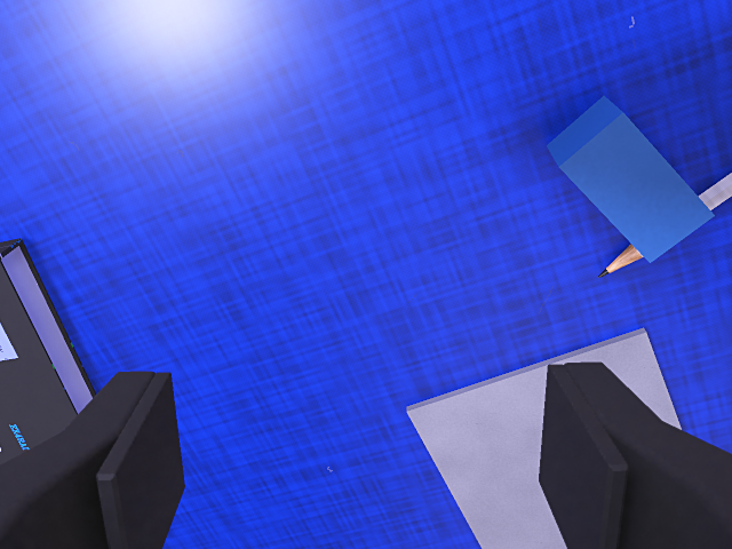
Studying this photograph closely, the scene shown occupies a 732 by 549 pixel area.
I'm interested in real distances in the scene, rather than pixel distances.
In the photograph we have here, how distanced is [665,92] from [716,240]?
0.061 meters

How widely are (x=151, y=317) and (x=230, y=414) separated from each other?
2.31 inches

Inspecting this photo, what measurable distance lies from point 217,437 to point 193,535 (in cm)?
6.8

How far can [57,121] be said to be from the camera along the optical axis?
0.836 ft

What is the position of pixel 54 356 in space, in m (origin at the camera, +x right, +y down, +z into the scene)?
(-0.135, 0.035, 0.289)

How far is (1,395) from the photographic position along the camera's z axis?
0.293 metres

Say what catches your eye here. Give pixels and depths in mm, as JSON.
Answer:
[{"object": "tile", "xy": [506, 439], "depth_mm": 300}, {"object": "block", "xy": [628, 180], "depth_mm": 222}]

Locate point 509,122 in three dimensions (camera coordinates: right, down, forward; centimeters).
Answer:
(5.1, -5.4, 24.2)

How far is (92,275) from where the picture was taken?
28.3cm

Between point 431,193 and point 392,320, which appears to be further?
point 392,320

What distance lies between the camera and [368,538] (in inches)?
13.30

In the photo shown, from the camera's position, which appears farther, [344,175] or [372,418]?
[372,418]

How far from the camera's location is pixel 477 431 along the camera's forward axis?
0.299 m

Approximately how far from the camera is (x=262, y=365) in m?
0.297

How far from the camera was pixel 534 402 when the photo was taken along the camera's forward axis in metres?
0.290

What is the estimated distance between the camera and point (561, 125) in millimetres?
241

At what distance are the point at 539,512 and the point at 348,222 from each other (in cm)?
16.6

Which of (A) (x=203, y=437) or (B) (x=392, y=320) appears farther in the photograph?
(A) (x=203, y=437)
